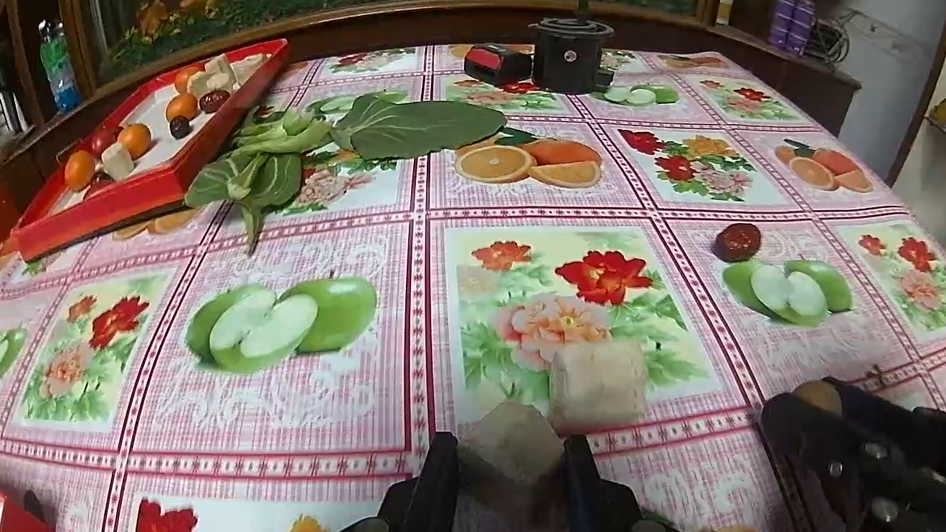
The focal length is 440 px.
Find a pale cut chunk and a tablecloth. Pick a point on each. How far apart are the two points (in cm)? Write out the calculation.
Pale cut chunk: pixel (598, 376), depth ≈ 12.4 cm
Tablecloth: pixel (300, 407), depth ≈ 13.7 cm
Gap in the image plane ≈ 9.7 cm
Depth gap = 13.7 - 12.4 = 1.3 cm
Total distance = √(gap in the image plane² + depth gap²) = √(9.7² + 1.3²) = 9.8 cm
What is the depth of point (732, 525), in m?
0.118
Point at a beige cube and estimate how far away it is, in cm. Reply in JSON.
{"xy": [508, 447], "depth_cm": 10.6}
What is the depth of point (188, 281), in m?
0.175
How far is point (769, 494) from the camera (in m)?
0.124
